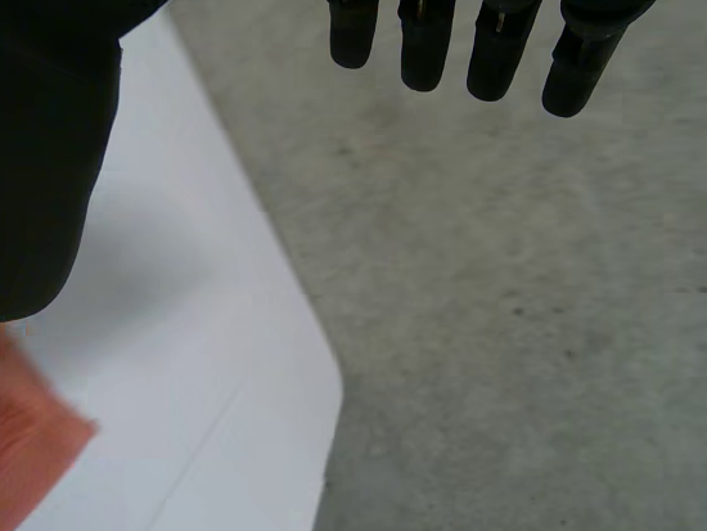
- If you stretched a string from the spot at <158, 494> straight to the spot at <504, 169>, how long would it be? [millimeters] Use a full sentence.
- The distance of the spot at <158, 494> from the spot at <504, 169> is about 417 mm.
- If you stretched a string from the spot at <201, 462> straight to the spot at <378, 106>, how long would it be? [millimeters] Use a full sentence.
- The distance of the spot at <201, 462> from the spot at <378, 106> is about 366 mm.
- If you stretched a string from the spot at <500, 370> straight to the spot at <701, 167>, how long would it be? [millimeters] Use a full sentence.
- The distance of the spot at <500, 370> from the spot at <701, 167> is about 278 mm.
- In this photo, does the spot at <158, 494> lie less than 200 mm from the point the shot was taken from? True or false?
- False
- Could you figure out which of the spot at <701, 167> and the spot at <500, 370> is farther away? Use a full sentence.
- Of the pair the spot at <701, 167> and the spot at <500, 370>, the one farther out is the spot at <500, 370>.
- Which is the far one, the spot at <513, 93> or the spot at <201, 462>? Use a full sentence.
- Comparing how far the spot at <513, 93> and the spot at <201, 462> are from the camera, the farther is the spot at <513, 93>.
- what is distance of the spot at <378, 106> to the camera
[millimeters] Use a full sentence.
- Seen from the camera, the spot at <378, 106> lies at a depth of 503 mm.
